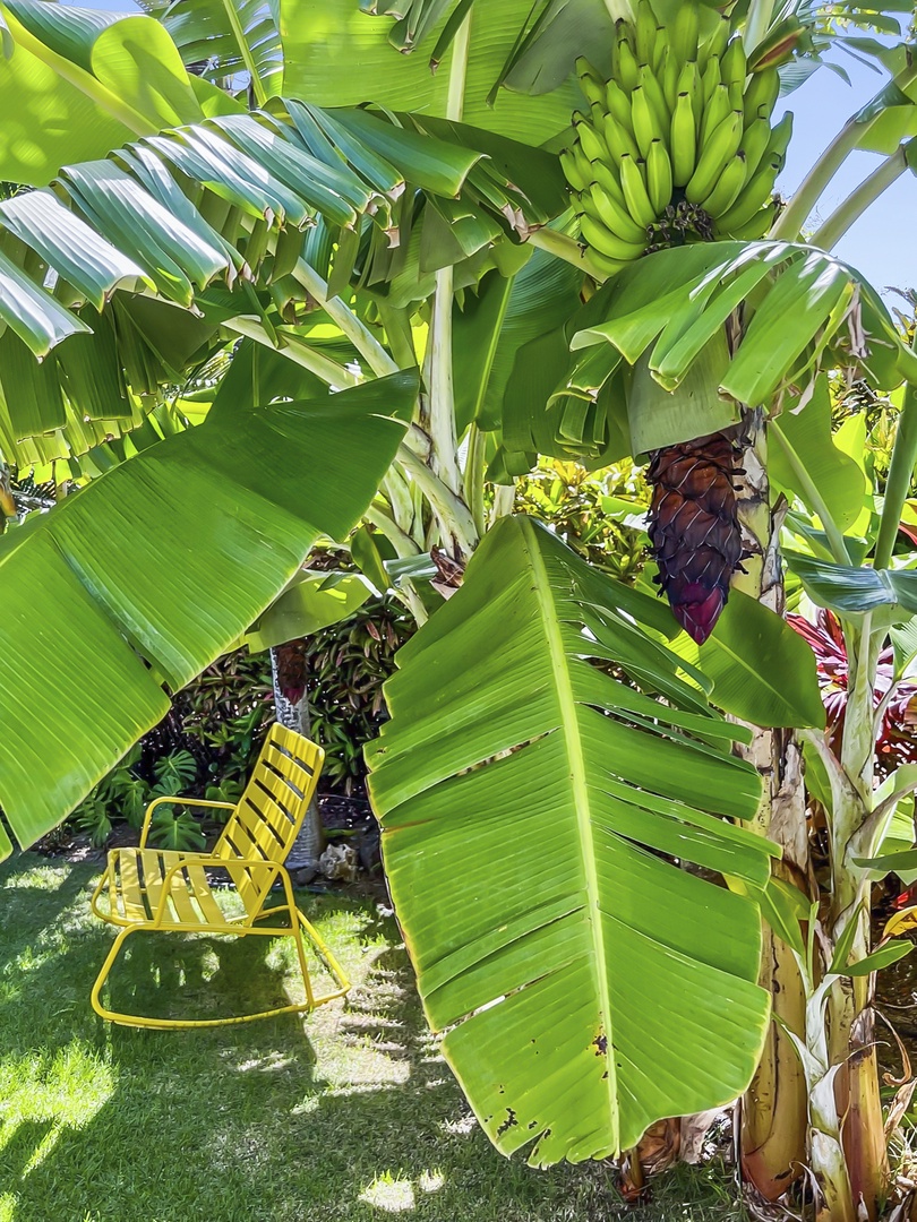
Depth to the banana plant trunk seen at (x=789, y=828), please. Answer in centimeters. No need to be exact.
248cm

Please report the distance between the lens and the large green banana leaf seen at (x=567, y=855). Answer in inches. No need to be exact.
71in

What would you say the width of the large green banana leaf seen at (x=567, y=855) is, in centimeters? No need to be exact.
61cm

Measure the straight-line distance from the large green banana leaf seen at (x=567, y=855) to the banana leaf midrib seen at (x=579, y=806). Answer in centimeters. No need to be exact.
9cm

